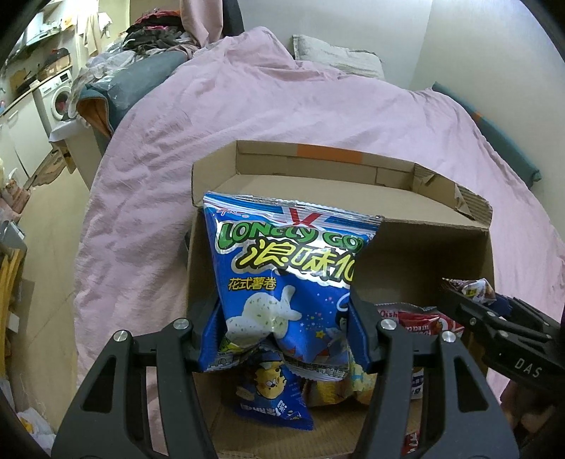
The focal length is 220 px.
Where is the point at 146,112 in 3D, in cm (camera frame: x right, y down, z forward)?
(-23.0, -19.1, 27.3)

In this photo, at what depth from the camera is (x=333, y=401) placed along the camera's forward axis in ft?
0.48

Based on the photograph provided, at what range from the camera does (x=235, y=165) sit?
11.32 inches

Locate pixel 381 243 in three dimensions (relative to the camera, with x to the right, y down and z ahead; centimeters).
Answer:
(9.5, 1.6, 19.7)

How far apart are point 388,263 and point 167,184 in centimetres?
32.7

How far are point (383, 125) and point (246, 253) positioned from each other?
2.002 feet

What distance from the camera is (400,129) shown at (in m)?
0.55

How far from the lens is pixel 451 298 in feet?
0.38

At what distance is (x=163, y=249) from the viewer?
24.8cm

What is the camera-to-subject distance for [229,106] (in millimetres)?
443

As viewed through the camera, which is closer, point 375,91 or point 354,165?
point 354,165

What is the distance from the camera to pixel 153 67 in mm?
310

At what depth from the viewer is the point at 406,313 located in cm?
17.5

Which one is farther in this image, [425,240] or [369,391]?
[425,240]

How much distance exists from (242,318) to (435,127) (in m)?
0.94

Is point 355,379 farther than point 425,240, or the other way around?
point 425,240

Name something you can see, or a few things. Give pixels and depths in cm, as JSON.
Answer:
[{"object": "yellow packet", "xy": [335, 392], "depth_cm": 14.7}, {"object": "pink-quilted bed", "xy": [247, 117], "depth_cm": 44.2}, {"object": "red-and-white packet", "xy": [420, 318], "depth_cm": 15.9}, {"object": "open brown cardboard box", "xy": [424, 254], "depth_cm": 23.9}]

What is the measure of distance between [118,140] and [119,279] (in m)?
0.21
